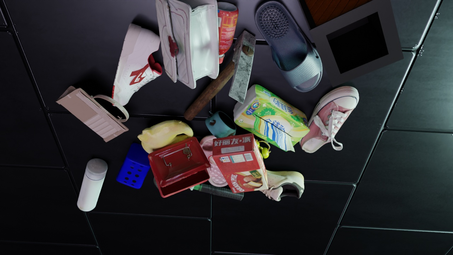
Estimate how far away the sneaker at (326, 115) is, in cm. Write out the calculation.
Edges: (337, 87), (315, 151)
True size across the line of sight ~ 18.8 cm
Apparent size = sqrt((337 - 315)**2 + (151 - 87)**2) = 68 px
Focal length ~ 320 px
Distance = focal length * true size / apparent size = 320 * 18.8 / 68 = 88.5 cm
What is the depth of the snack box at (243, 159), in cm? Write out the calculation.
Edges: (233, 135), (243, 192)
True size across the line of sight ~ 16.6 cm
Apparent size = sqrt((243 - 233)**2 + (192 - 135)**2) = 58 px
Distance = focal length * true size / apparent size = 320 * 16.6 / 58 = 91.6 cm
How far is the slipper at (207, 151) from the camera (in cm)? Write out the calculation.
Edges: (207, 135), (219, 186)
True size across the line of sight ~ 16.7 cm
Apparent size = sqrt((219 - 207)**2 + (186 - 135)**2) = 52 px
Distance = focal length * true size / apparent size = 320 * 16.7 / 52 = 102.8 cm
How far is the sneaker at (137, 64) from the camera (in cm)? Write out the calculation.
Edges: (143, 28), (124, 105)
True size across the line of sight ~ 20.3 cm
Apparent size = sqrt((143 - 124)**2 + (105 - 28)**2) = 79 px
Distance = focal length * true size / apparent size = 320 * 20.3 / 79 = 82.2 cm
